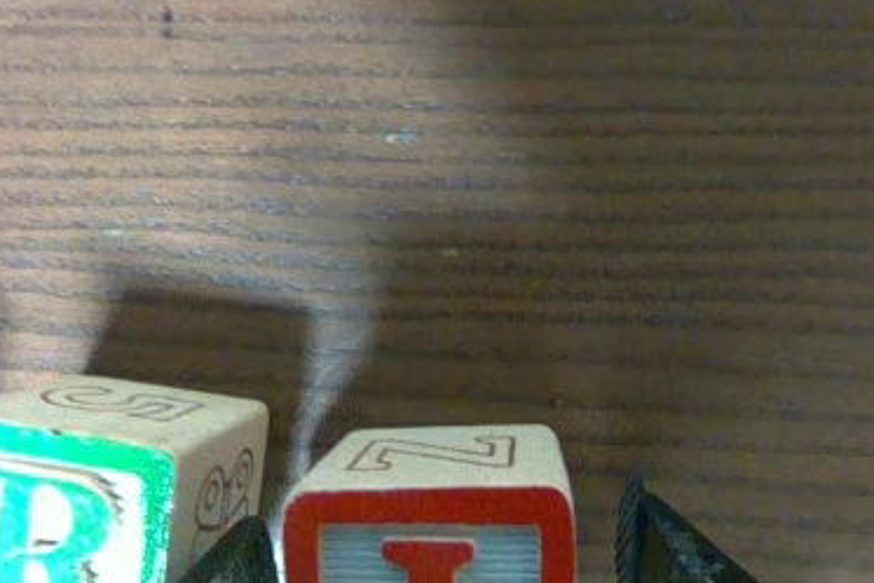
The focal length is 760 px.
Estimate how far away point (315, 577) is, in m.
0.080
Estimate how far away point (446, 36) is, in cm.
10.6
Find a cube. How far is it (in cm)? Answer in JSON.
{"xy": [94, 474], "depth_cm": 8.2}
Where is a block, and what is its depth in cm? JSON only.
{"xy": [427, 511], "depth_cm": 7.8}
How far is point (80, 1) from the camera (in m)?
0.113
